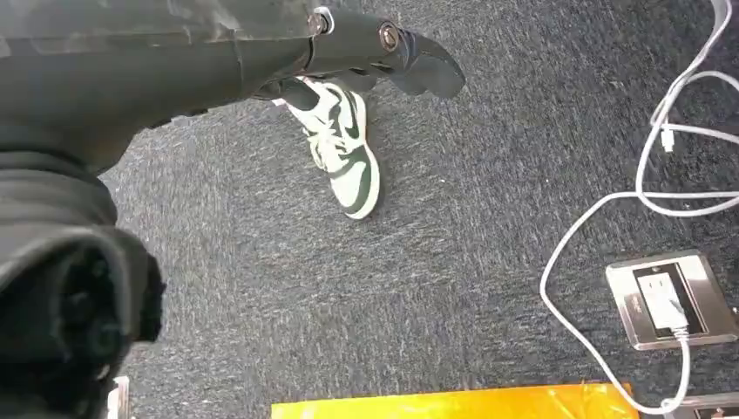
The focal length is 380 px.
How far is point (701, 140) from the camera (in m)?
0.45
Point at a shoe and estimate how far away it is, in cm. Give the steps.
Location: (335, 122)
Endpoints: (313, 159), (365, 133)
Apparent size = sqrt((365 - 313)^2 + (159 - 133)^2) = 58 px
Actual size: about 9.9 cm
Distance = focal length * actual size / apparent size = 380 * 9.9 / 58 = 64.9 cm
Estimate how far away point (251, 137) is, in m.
0.81
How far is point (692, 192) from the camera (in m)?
0.44
